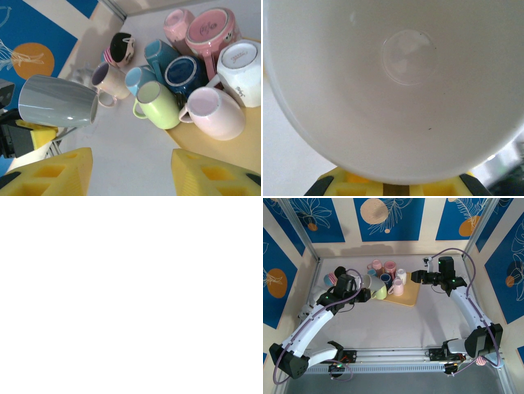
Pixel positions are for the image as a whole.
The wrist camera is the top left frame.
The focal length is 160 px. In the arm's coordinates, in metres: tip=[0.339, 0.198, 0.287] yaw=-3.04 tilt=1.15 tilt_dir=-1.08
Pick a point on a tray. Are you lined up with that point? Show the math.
Tray: pixel (228, 151)
Where the gripper would land if it went straight down: (234, 181)
Offset right in the image ≈ 0.005 m (as if seen from straight overhead; perspective puts the point's pixel left of the landing spot)
Offset up in the image ≈ 0.049 m
Image right, in the arm's axes = (cos(yaw), sin(yaw)) = (cos(-3.04), sin(-3.04)) = (-0.995, -0.101)
Image up, in the arm's axes = (-sin(yaw), cos(yaw)) = (0.101, -0.995)
Move = offset right × image right + offset up × image up = 0.005 × (-0.995, -0.101) + 0.049 × (0.101, -0.995) = (0.000, -0.049) m
Target = tip + move = (0.339, 0.198) + (0.000, -0.049) = (0.339, 0.149) m
Length of the move = √(0.000² + (-0.049)²) = 0.049 m
Lined up (within 0.02 m)? 0.049 ≥ 0.02, so no
